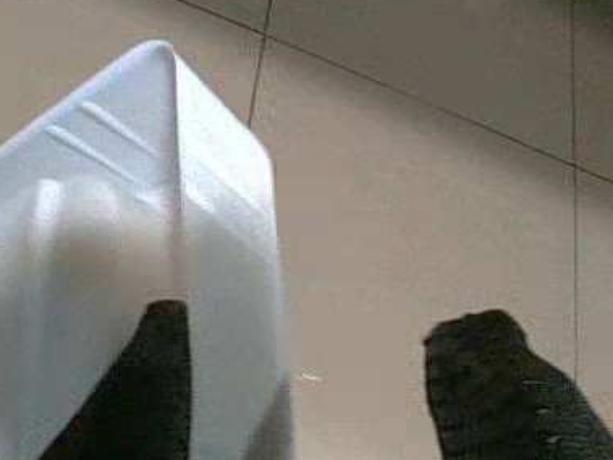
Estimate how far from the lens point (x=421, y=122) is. 36 inches, roughly.
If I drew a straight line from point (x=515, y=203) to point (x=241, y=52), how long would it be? Estimated: 18 inches.
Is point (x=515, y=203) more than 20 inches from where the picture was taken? Yes.
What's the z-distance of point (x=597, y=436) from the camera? 3 inches, roughly.
